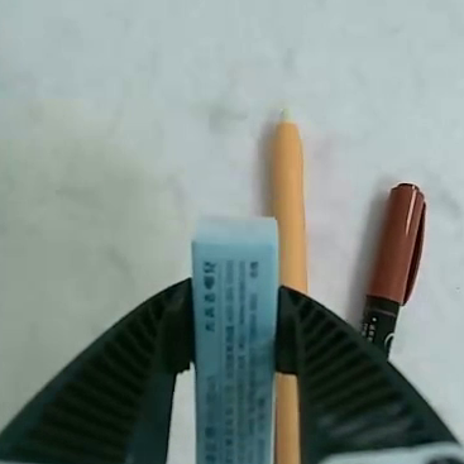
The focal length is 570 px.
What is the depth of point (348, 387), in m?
0.10
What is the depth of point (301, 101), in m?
0.23
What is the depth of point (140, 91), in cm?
21.6
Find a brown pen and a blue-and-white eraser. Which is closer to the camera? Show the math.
Brown pen: pixel (397, 258), depth ≈ 20.7 cm
Blue-and-white eraser: pixel (235, 358), depth ≈ 12.3 cm
Depths: 12.3 < 20.7
Answer: blue-and-white eraser
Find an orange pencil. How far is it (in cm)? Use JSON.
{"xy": [287, 195], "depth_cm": 20.6}
